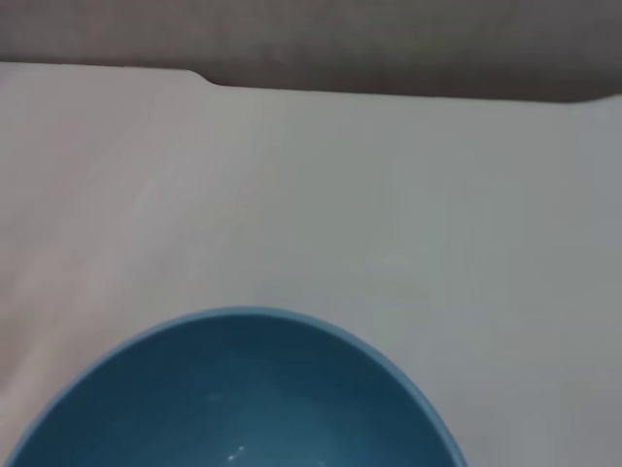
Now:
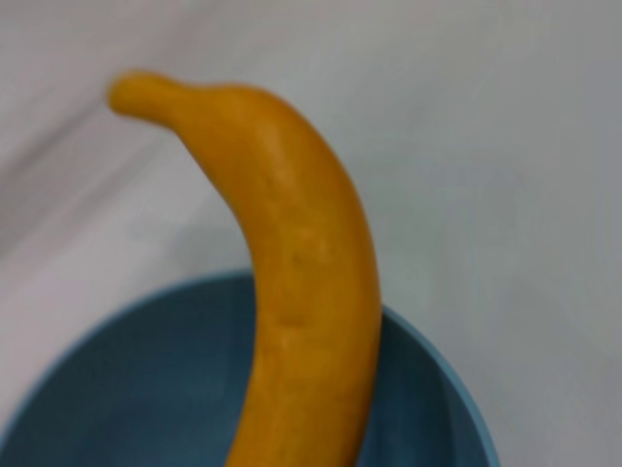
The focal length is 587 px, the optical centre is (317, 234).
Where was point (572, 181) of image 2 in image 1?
[317, 249]
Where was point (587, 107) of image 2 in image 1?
[326, 191]
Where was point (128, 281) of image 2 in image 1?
out of view
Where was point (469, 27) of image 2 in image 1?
[238, 144]
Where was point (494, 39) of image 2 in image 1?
[256, 150]
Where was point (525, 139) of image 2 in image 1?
[281, 224]
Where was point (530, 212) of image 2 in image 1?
[286, 280]
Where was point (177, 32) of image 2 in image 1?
out of view
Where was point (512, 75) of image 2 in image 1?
[271, 176]
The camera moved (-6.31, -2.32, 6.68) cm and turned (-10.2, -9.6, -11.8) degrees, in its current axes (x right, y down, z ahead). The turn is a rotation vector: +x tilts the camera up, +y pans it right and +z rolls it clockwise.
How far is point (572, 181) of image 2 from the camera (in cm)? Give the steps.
In image 1: (317, 249)
Lens distortion: small
Without the rotation = (317, 249) rotated by (10.2, 9.6, 11.8) degrees = (424, 154)
Disparity in x = 424 - 572 = -148 px
Pixels from centre = 424 - 317 = 107 px
Depth = (focal length * move right - pixels from centre * move ahead) / disparity = (587 * (-6.31) - 107 * 6.68) / (-148) = (-3703.97 - 714.76) / (-148) = -4418.73 / (-148) = 29.9 cm
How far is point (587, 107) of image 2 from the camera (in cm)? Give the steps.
In image 1: (326, 191)
Lens distortion: small
Without the rotation = (326, 191) rotated by (10.2, 9.6, 11.8) degrees = (447, 95)
Disparity in x = 447 - 587 = -140 px
Pixels from centre = 447 - 317 = 130 px
Depth = (focal length * move right - pixels from centre * move ahead) / disparity = (587 * (-6.31) - 130 * 6.68) / (-140) = (-3703.97 - 868.4) / (-140) = -4572.37 / (-140) = 32.7 cm
